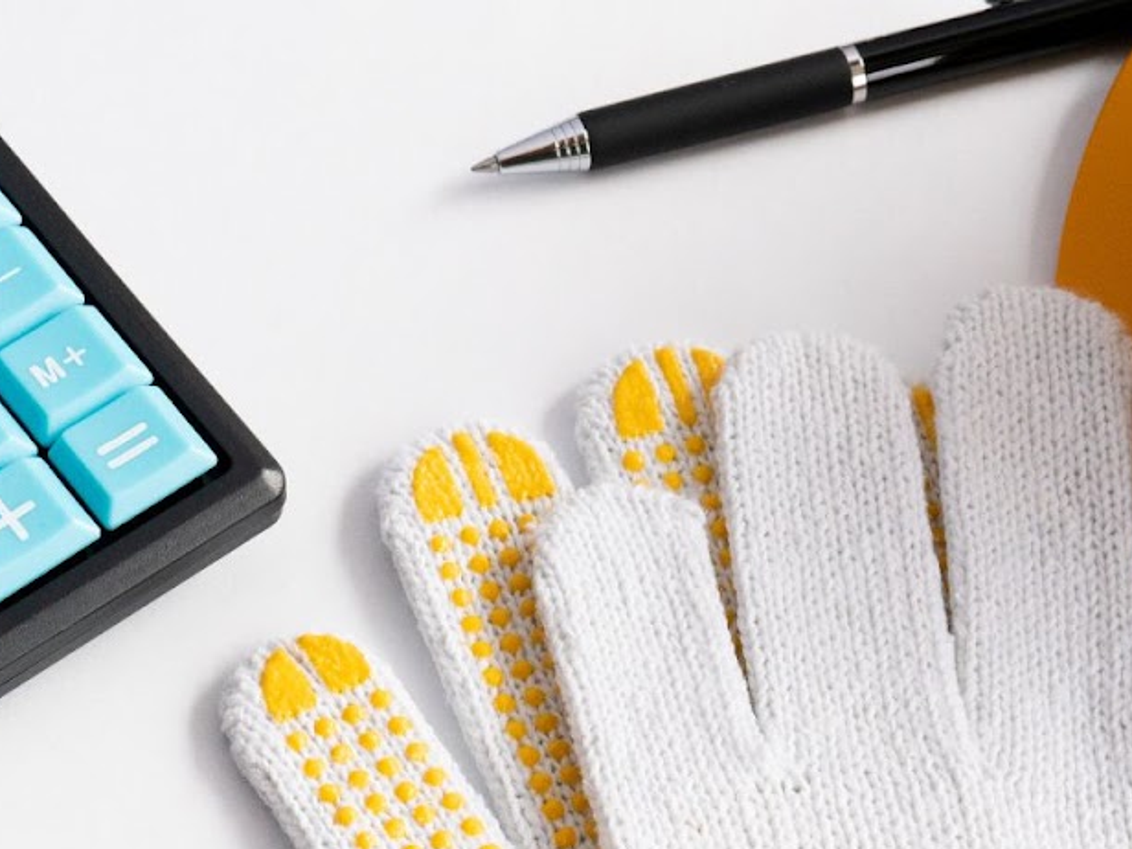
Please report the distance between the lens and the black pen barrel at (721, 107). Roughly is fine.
That's 431 mm.

